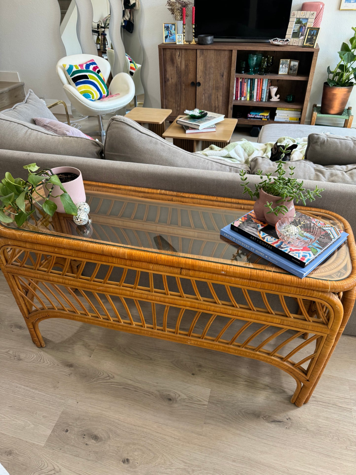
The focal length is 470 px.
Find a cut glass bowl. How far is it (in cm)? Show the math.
Pixel: (297, 231)
Opposite edges: (276, 227), (319, 235)
Apparent size = √((319 − 276)² + (235 − 227)²) = 44 px
Real size ≈ 15.8 cm
Depth = focal length × real size / apparent size = 470 × 15.8 / 44 = 168.8 cm
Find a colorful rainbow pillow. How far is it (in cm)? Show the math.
Pixel: (87, 79)
Opposite edges: (63, 64), (106, 96)
Apparent size = √((106 − 63)² + (96 − 64)²) = 54 px
Real size ≈ 47.8 cm
Depth = focal length × real size / apparent size = 470 × 47.8 / 54 = 416.0 cm
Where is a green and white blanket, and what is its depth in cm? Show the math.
Pixel: (255, 150)
Opposite edges: (201, 153), (305, 146)
Apparent size = √((305 − 201)² + (153 − 146)²) = 104 px
Real size ≈ 61.1 cm
Depth = focal length × real size / apparent size = 470 × 61.1 / 104 = 276.1 cm
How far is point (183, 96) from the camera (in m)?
4.285
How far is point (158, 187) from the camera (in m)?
1.965
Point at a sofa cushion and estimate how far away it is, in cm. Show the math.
Pixel: (156, 149)
Opposite edges: (107, 135), (249, 172)
Apparent size = √((249 − 107)² + (172 − 135)²) = 147 px
Real size ≈ 64.2 cm
Depth = focal length × real size / apparent size = 470 × 64.2 / 147 = 205.3 cm
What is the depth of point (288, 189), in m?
1.617
